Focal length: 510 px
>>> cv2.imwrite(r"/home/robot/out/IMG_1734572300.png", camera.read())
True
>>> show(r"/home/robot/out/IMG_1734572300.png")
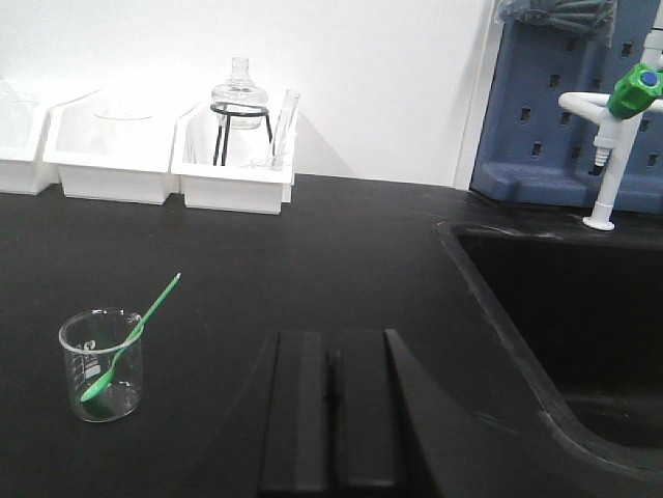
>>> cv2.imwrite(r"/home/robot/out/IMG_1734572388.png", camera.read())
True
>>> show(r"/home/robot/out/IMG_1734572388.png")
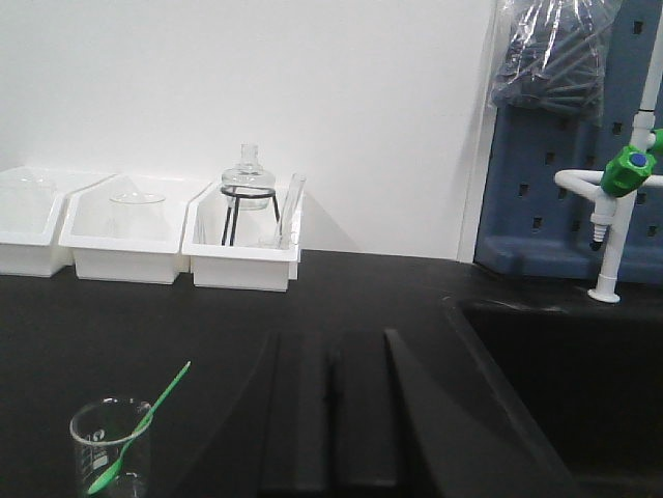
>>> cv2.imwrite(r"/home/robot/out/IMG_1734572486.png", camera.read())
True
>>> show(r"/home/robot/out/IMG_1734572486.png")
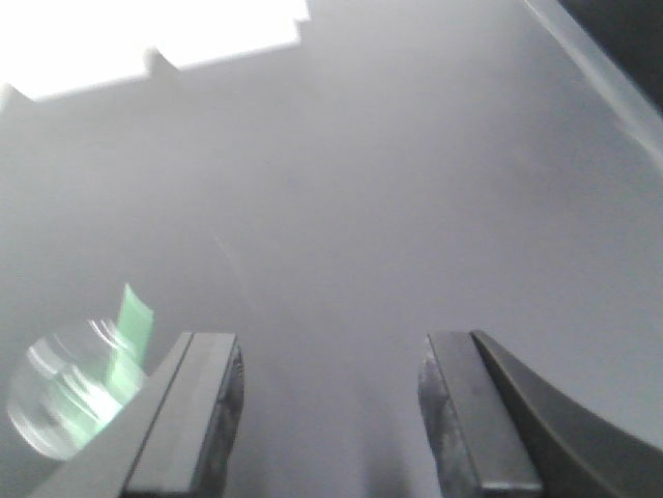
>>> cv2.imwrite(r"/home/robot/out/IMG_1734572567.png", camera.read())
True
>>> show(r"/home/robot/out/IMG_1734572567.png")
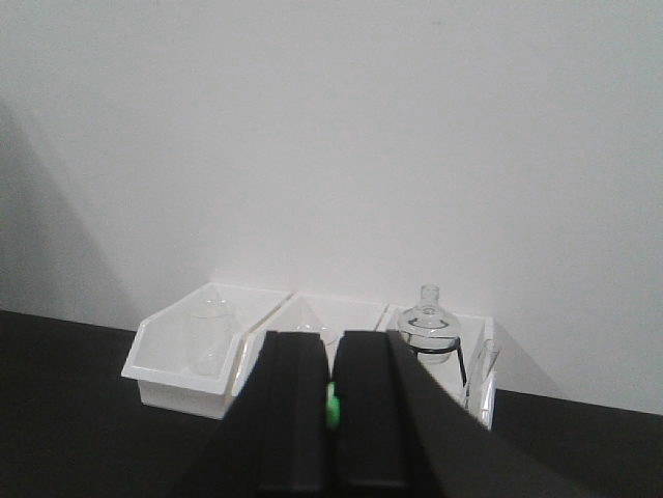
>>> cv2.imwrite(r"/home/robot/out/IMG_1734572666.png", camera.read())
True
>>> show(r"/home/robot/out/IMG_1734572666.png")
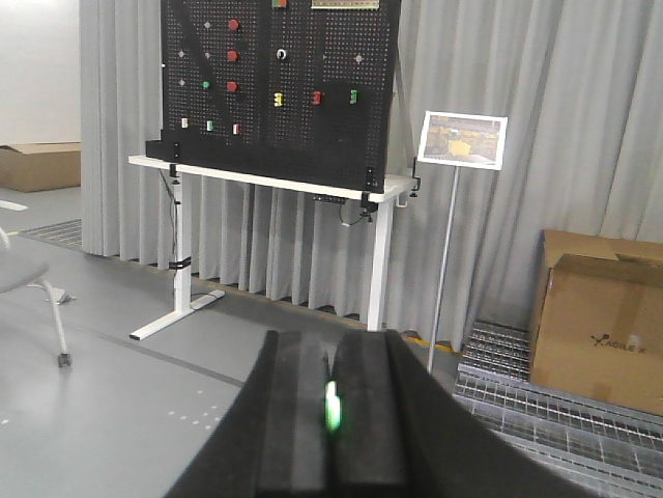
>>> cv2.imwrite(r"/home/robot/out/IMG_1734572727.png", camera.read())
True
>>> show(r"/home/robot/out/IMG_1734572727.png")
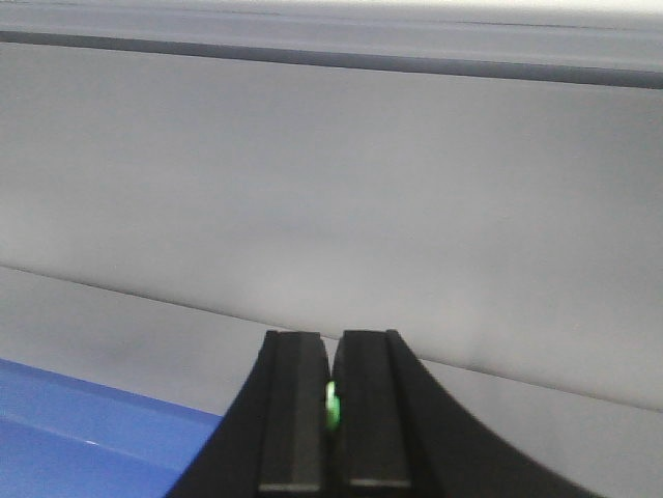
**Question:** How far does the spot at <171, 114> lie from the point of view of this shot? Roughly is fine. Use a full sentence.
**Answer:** The spot at <171, 114> has a depth from the camera of 52 centimeters.

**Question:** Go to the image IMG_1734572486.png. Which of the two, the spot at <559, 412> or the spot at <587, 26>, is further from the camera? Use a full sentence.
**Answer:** Of the spot at <559, 412> and the spot at <587, 26>, the more distant from the viewpoint is the spot at <587, 26>.

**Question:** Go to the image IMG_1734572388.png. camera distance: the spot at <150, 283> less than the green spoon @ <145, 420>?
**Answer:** no

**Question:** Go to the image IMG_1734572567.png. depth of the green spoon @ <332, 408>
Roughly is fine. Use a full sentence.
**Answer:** The green spoon @ <332, 408> is at a depth of 9 centimeters.

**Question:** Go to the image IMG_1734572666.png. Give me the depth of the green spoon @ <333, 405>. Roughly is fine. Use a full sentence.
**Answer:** From the look of it, the green spoon @ <333, 405> is 10 centimeters from the camera.

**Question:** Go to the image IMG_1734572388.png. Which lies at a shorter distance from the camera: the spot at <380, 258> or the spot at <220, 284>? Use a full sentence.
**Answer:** Of the spot at <380, 258> and the spot at <220, 284>, the camera is closer to the spot at <220, 284>.

